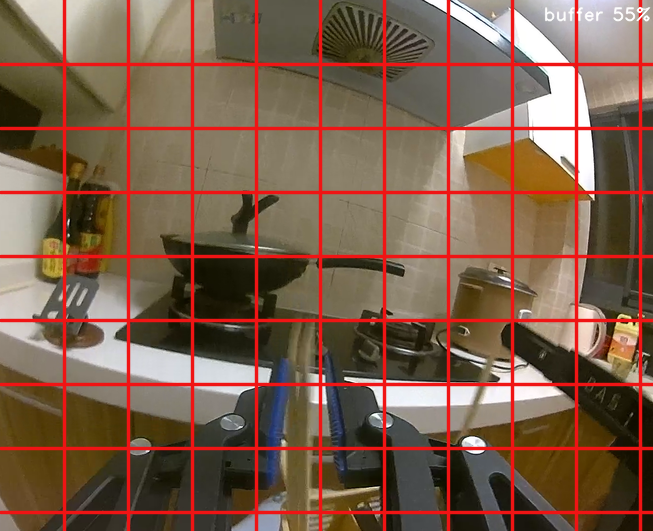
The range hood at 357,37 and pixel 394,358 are 81 cm apart.
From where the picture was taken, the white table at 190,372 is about 32 cm away.
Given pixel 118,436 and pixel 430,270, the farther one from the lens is pixel 430,270.
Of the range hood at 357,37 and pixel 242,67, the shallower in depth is the range hood at 357,37.
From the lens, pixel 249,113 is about 84 cm away.
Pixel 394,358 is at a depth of 57 cm.
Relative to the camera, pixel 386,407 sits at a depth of 36 cm.
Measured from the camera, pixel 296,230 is 91 cm away.
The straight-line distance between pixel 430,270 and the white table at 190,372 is 91 cm.
